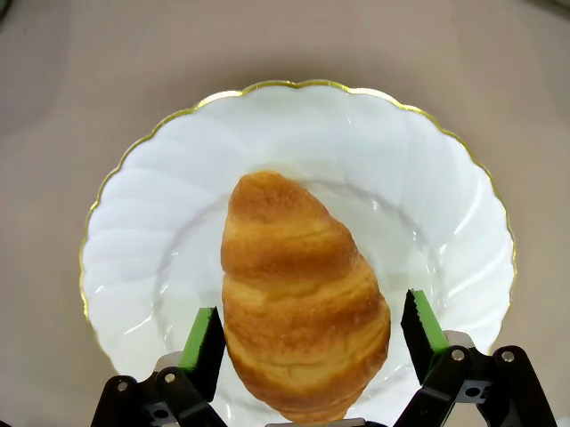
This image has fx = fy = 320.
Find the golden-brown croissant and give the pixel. (302, 307)
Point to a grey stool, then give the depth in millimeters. grey stool not found
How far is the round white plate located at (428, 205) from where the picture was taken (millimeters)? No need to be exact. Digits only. 124
